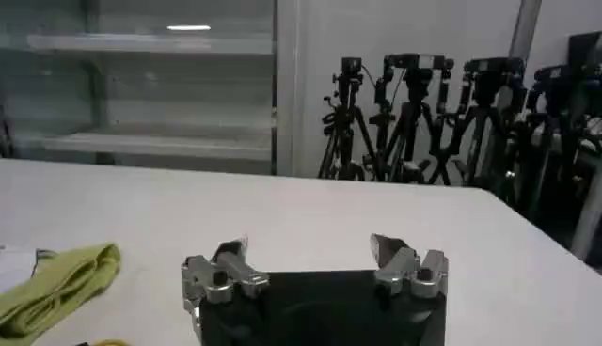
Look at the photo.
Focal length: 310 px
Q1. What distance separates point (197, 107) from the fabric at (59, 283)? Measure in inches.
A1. Around 49.9in.

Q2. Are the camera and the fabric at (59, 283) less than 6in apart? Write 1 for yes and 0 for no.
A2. 0

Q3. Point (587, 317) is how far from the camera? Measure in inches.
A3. Around 11.8in.

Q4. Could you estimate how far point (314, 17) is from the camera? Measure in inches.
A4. Around 58.3in.

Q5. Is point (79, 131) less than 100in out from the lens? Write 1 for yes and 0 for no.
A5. 1

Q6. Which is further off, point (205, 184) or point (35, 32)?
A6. Point (35, 32).

